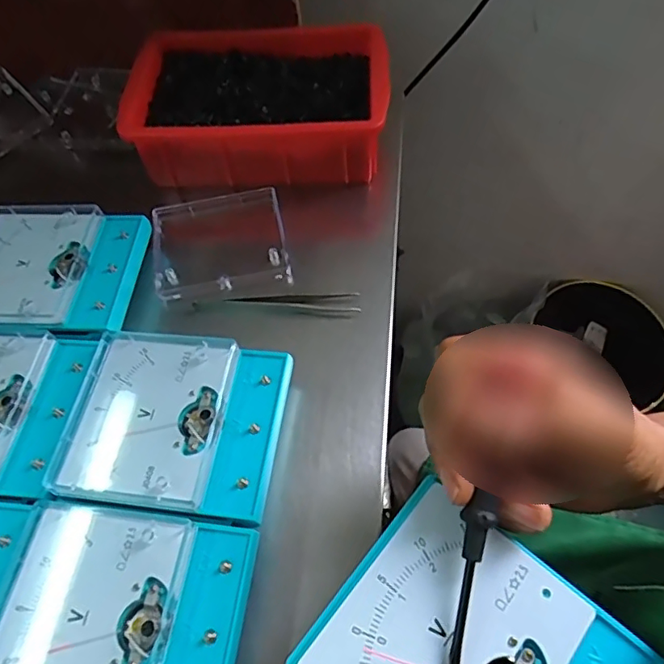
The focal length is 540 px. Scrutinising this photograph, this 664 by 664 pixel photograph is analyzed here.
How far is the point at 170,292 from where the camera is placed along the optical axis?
0.39 m

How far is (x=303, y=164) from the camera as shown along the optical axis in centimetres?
42.3

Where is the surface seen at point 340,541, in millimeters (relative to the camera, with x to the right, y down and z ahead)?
(5, 114, 293)

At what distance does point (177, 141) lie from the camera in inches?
15.83

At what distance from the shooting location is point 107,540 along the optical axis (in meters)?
0.27

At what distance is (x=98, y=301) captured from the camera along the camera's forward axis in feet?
1.16

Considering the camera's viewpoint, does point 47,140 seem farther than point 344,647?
Yes

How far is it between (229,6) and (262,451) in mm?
367

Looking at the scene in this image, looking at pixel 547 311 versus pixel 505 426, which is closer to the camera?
pixel 505 426

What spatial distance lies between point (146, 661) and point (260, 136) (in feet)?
1.09

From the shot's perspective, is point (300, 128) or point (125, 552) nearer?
point (125, 552)

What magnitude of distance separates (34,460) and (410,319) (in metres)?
0.75

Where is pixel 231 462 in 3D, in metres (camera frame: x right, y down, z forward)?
(-0.054, 0.070, 0.292)

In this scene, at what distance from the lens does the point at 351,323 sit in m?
0.37

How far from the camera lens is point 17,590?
10.14 inches

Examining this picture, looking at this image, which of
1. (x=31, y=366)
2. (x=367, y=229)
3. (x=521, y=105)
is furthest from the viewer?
(x=521, y=105)

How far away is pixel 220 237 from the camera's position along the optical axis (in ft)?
1.57

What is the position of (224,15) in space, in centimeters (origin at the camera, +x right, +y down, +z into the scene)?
(-8.9, -26.4, 45.1)

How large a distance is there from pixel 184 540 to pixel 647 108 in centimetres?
69.0

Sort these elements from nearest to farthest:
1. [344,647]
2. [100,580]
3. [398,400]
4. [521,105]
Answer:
1. [344,647]
2. [100,580]
3. [521,105]
4. [398,400]

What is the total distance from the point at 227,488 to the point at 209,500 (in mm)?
11

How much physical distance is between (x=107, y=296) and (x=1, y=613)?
0.19 meters

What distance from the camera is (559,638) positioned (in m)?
0.21
